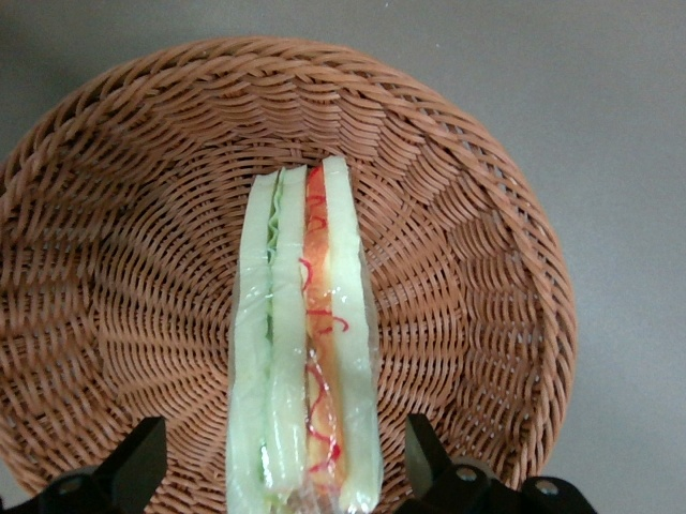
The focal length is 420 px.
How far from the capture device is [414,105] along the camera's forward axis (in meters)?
0.17

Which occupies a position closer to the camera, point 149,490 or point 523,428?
point 149,490

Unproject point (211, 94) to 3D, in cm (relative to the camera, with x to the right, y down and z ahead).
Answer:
(-6.0, -7.4, 18.4)

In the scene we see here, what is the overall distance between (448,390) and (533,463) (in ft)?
0.18

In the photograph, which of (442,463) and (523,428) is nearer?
(442,463)

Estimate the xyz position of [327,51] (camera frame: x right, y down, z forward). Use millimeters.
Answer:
(-8, -86, 168)

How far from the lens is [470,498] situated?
95 millimetres

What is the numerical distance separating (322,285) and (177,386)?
142mm

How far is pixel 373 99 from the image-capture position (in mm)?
170

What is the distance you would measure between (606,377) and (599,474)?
0.224ft

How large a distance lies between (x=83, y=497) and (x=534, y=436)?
7.17 inches

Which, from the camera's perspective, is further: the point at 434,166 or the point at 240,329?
the point at 434,166

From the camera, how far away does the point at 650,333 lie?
0.25m

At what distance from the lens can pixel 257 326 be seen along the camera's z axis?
0.493 feet

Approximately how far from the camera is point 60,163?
187 millimetres

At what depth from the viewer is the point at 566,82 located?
0.22 m

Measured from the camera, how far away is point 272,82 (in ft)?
0.58

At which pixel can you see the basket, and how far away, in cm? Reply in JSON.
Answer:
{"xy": [471, 269], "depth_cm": 22.0}
